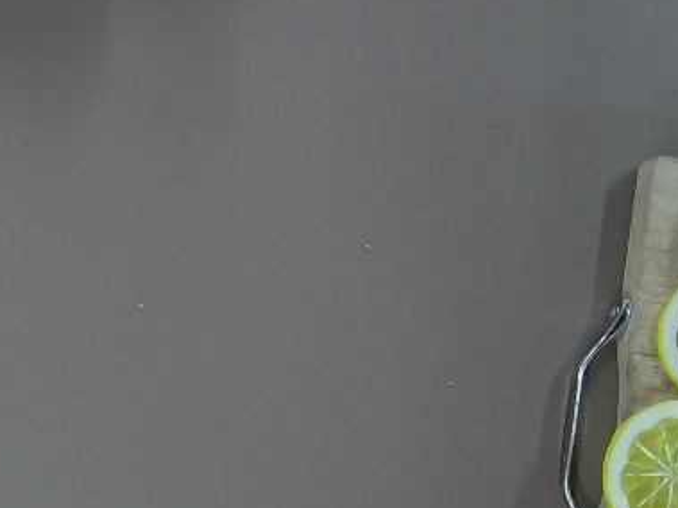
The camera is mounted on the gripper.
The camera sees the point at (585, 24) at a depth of 0.389 m.
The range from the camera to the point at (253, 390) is 0.352 m.
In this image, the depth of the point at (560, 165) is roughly 0.380 m.
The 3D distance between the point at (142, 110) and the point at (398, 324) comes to 0.145 m.
